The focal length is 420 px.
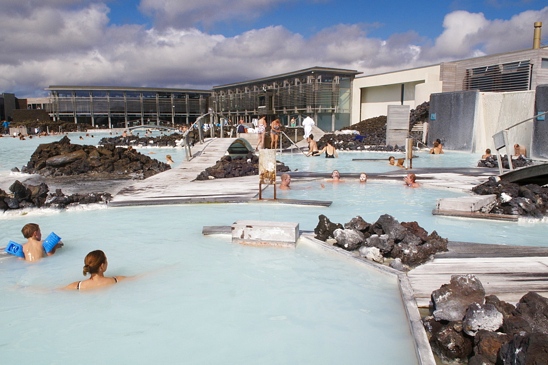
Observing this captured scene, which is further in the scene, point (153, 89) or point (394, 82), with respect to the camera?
point (153, 89)

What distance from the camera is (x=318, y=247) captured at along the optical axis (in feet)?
16.6

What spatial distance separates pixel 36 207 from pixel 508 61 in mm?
22261

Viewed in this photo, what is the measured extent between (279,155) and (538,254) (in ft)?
51.5

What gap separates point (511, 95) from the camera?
17.5m

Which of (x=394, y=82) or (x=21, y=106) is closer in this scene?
(x=394, y=82)

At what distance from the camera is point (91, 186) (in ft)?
34.2

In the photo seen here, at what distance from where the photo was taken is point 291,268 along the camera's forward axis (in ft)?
15.0

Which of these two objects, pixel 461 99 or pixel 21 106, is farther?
pixel 21 106

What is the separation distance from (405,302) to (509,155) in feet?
21.4

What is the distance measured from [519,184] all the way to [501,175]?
0.39 meters

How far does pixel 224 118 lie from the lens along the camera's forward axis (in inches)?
2048

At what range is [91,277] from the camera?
13.7ft

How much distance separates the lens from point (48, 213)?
284 inches

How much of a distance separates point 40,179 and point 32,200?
5.32 m

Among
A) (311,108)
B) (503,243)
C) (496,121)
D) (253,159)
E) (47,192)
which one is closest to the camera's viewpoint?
(503,243)

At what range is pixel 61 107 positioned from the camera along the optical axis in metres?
47.8

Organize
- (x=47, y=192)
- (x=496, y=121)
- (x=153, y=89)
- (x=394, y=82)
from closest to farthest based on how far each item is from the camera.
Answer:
(x=47, y=192) < (x=496, y=121) < (x=394, y=82) < (x=153, y=89)

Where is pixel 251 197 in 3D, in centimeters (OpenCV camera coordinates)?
(-41, 28, 779)

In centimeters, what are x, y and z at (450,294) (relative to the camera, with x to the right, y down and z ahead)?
(132, 84, 314)

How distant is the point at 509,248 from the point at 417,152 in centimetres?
1571

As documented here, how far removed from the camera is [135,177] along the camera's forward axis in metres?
12.2

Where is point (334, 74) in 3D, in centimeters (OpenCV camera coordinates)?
(513, -915, 3553)
